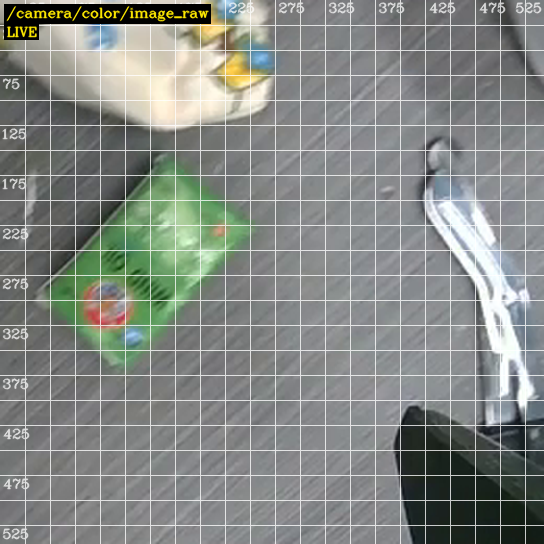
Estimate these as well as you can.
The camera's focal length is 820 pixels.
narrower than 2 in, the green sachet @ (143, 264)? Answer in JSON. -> {"answer": true}
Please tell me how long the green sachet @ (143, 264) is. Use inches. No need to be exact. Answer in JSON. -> {"answer_in": 2}
